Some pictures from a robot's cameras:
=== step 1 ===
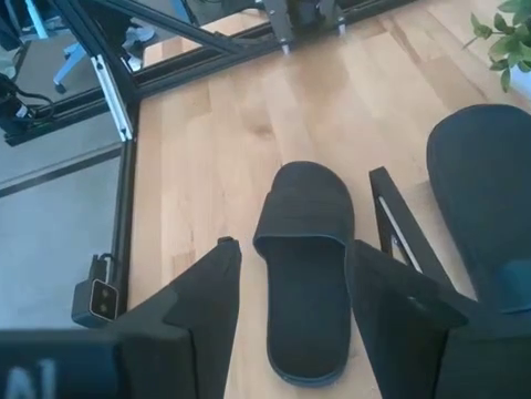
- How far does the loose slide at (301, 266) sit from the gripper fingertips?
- 11 in
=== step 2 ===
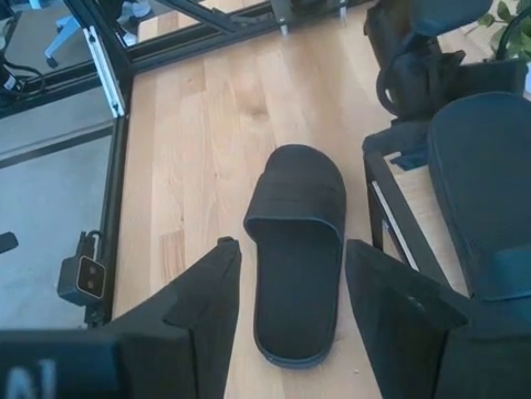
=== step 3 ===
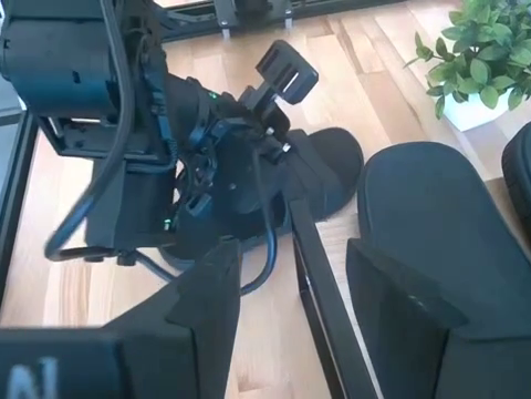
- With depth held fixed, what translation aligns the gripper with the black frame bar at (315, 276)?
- right by 1 in, down by 2 in
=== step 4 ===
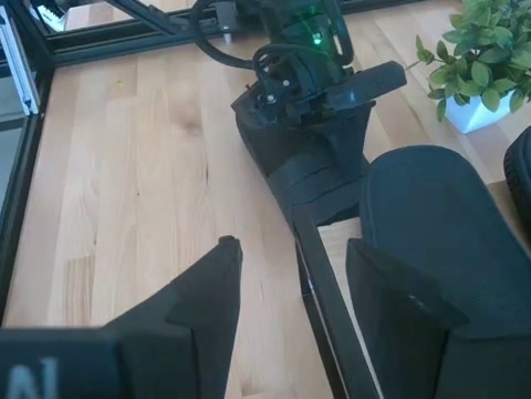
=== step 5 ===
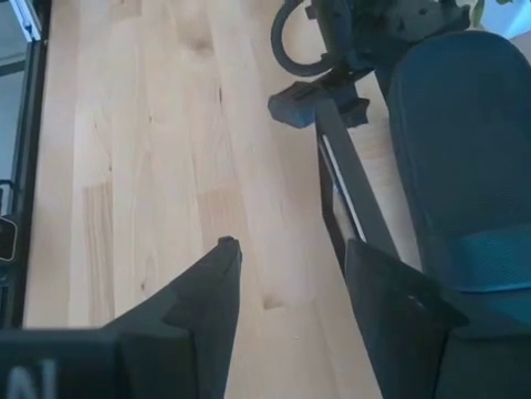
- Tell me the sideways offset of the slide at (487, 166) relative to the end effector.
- right by 4 in
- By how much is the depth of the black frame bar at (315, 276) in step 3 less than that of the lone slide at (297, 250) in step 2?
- 8 in
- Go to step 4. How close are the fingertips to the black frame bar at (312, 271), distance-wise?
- 3 in
